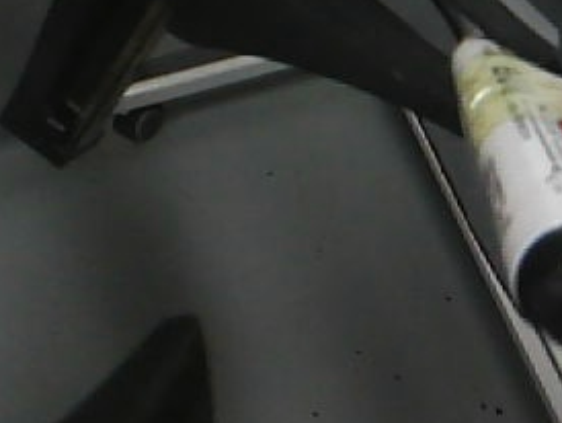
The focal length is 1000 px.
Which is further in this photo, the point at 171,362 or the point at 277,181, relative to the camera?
the point at 277,181

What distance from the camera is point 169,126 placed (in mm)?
1412

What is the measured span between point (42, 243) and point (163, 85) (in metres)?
0.252

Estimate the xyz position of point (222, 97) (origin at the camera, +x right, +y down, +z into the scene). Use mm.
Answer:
(-82, -161, 1431)

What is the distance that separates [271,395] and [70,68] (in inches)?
39.33

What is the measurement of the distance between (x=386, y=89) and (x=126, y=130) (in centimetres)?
120.6

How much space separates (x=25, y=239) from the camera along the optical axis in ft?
4.399

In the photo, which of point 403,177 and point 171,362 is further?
point 403,177

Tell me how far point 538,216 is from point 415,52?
9.6 cm

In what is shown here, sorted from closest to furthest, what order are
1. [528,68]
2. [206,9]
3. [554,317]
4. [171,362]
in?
[171,362]
[554,317]
[528,68]
[206,9]

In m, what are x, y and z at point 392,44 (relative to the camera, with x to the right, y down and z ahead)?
(0.024, -0.036, 0.215)

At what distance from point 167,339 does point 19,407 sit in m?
1.161

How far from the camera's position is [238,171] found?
1362 millimetres

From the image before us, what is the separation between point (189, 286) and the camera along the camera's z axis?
1279mm

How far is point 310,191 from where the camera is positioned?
1333 millimetres

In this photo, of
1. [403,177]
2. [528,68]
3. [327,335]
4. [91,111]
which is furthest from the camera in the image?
[403,177]

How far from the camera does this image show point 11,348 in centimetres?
126.0

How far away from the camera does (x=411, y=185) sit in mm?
1323

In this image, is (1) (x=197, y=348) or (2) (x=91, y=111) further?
(2) (x=91, y=111)

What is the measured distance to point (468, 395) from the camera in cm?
116.3

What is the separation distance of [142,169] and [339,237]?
286 millimetres

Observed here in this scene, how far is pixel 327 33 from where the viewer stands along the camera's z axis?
0.213 meters

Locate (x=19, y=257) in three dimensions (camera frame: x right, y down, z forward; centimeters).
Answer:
(-32.2, 5.4, 132.7)
